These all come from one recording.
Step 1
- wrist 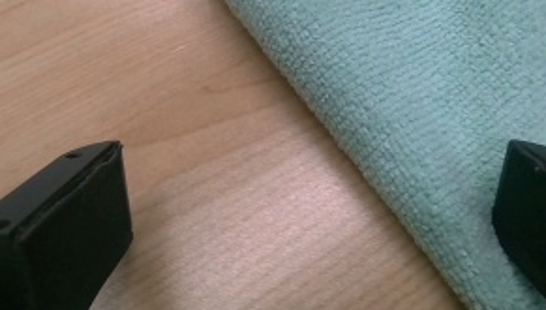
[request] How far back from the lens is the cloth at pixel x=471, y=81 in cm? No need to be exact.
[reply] around 10 cm
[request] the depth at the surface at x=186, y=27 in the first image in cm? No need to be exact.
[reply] around 13 cm
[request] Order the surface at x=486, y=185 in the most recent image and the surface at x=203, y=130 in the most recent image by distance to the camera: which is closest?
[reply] the surface at x=486, y=185 in the most recent image
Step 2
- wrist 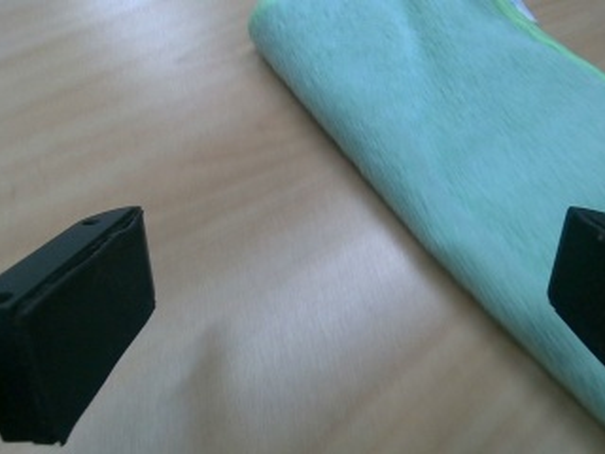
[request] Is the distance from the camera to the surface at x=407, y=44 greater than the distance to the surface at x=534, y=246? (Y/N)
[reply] Y
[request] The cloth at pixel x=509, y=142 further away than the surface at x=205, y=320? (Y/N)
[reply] Y
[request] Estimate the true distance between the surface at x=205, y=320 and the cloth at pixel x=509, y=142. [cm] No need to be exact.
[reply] around 13 cm
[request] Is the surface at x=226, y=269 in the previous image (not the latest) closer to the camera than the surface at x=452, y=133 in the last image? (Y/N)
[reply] Y
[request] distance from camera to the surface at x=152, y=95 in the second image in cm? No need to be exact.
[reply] around 18 cm
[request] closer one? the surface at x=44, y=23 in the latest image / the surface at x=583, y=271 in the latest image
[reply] the surface at x=583, y=271 in the latest image
